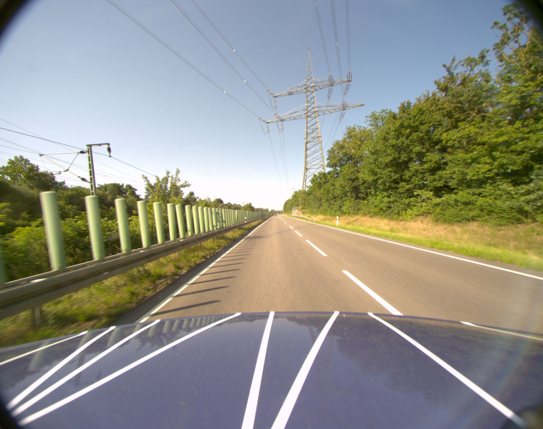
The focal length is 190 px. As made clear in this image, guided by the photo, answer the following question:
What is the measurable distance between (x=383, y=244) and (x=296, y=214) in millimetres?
54742

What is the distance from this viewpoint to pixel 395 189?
16610 millimetres

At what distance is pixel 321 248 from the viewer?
9129mm

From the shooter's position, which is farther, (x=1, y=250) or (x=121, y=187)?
(x=121, y=187)

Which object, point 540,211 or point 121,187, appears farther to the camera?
point 121,187

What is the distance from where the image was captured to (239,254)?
8.04 m

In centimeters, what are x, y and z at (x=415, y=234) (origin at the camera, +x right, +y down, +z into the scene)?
(879, 112, 1172)

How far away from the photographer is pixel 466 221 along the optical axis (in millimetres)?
10203

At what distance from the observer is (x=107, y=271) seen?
3369 mm

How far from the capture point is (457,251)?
6.97m

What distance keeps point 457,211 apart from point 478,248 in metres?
4.03

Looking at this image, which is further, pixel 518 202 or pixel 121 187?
pixel 121 187

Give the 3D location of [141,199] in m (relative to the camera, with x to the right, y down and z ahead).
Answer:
(-39.92, -5.25, 58.07)

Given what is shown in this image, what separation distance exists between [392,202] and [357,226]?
152 inches

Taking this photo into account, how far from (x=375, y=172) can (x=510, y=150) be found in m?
8.92

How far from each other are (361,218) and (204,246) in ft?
59.2

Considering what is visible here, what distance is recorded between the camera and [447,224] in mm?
10995

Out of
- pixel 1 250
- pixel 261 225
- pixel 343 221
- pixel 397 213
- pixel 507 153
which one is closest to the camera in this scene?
pixel 1 250

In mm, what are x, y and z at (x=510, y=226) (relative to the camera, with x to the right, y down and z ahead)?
(10306, 434, 8273)

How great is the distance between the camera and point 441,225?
37.6ft

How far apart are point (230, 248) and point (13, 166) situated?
51467mm

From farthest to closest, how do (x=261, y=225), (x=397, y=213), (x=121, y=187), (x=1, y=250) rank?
(x=121, y=187)
(x=261, y=225)
(x=397, y=213)
(x=1, y=250)

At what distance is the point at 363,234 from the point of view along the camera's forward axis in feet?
44.5
